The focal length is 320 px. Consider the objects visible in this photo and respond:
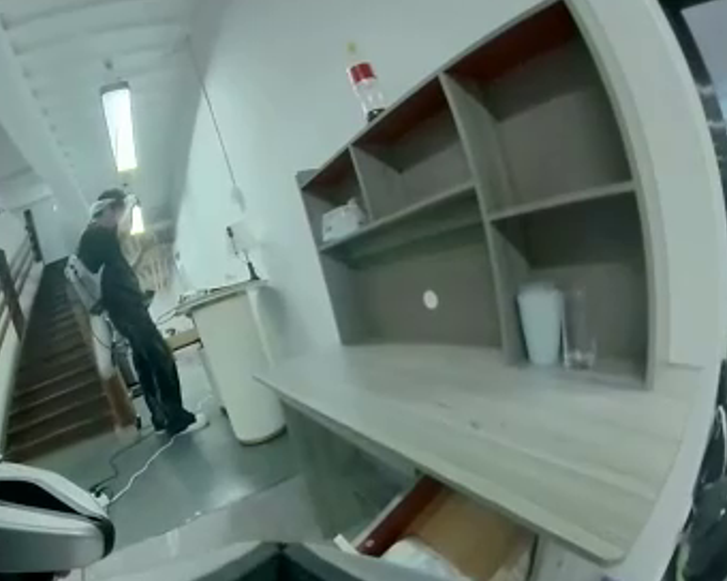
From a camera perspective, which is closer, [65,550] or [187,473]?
[65,550]

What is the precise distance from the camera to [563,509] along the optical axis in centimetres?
23.6

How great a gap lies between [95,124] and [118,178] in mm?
1056

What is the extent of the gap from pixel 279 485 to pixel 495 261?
1.031 metres

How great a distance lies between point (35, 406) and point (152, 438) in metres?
1.803

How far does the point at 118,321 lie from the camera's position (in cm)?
159.8

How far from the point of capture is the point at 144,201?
12.602 ft

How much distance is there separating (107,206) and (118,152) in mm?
1004

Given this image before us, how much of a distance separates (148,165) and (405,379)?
151.07 inches

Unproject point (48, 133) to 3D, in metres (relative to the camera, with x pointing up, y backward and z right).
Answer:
(1.478, -1.837, -2.352)

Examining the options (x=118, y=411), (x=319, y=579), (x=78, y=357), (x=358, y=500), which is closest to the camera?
(x=319, y=579)

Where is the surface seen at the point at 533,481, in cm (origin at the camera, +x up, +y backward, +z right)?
(-18.0, -28.3, 18.3)

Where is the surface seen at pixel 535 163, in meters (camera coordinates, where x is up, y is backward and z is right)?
(0.250, -0.618, 0.328)

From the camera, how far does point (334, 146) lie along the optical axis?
110.8cm

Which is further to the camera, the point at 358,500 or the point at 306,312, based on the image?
the point at 306,312

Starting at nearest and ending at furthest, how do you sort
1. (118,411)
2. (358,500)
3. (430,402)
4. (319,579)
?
(319,579)
(430,402)
(358,500)
(118,411)

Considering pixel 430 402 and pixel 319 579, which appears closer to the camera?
pixel 319 579

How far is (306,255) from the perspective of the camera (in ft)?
4.683

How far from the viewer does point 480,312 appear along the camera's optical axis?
31.41 inches

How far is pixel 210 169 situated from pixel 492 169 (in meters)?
2.268

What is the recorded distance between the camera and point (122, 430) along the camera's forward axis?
6.222 feet

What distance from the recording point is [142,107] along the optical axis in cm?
231.5

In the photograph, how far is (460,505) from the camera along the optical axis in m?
0.411
